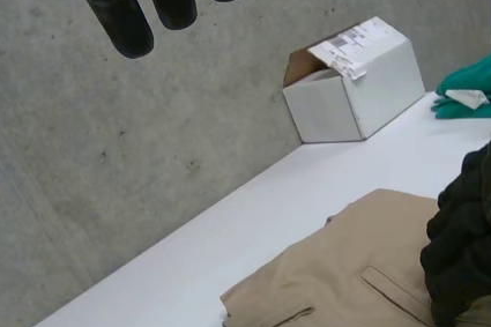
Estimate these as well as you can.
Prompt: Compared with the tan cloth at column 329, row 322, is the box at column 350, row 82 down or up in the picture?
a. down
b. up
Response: b

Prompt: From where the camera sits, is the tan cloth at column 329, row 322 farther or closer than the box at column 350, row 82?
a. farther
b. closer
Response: b

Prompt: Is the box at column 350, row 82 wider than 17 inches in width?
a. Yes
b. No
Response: b

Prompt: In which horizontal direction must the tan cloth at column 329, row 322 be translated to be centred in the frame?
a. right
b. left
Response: b

